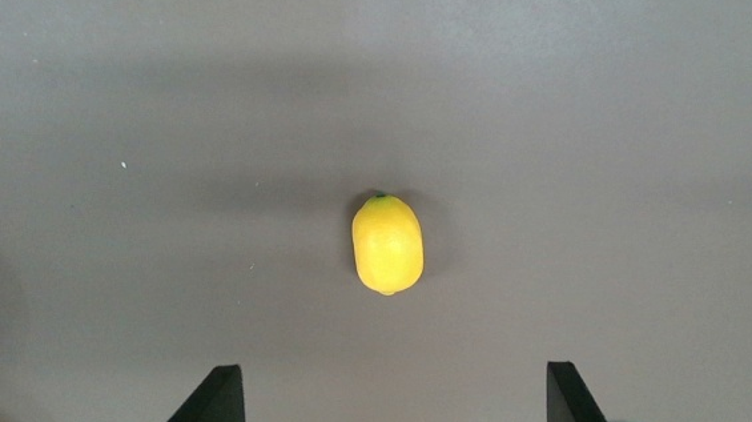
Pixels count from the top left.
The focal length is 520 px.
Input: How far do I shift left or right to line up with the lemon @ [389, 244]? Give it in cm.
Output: Lining my fingers up with the lemon @ [389, 244] takes a sideways move of 2.0 cm to the left.
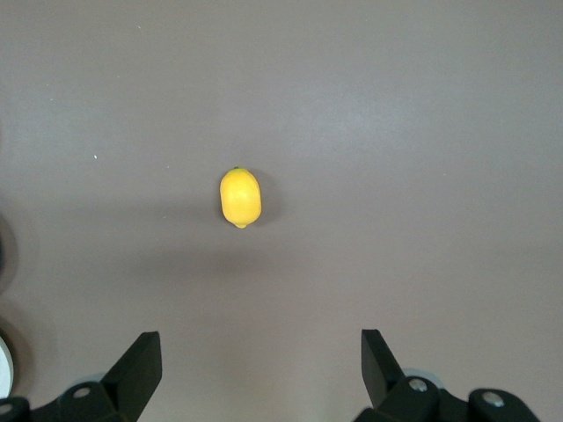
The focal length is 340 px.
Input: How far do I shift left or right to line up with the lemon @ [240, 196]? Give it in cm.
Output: Lining my fingers up with the lemon @ [240, 196] takes a sideways move of 4.9 cm to the left.
